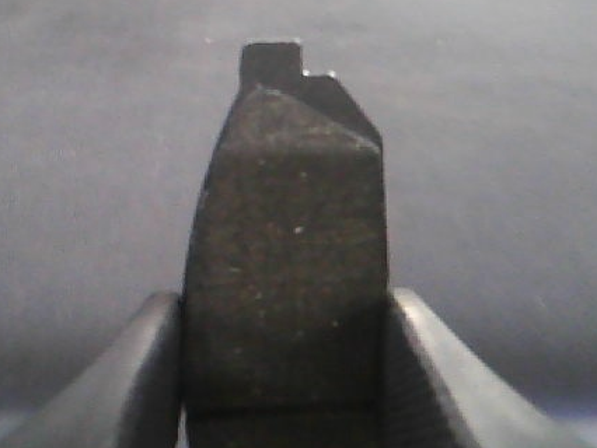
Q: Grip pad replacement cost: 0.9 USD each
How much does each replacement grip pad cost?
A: 0.9 USD
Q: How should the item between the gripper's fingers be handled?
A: Grip it firmly by its flat sides and keep the narrow tip from knocking into anything.
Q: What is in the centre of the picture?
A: A dark, solid-looking block that tapers to a notched tip.
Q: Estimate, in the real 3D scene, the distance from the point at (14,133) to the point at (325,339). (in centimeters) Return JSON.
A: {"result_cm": 55.9}
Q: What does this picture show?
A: A dark, blocky object with a stepped, angled tip is held upright between two gripper fingers against a plain grey background.
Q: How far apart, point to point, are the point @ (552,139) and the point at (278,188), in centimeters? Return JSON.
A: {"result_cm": 57.6}
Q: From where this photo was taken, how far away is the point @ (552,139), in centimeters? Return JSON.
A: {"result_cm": 63.8}
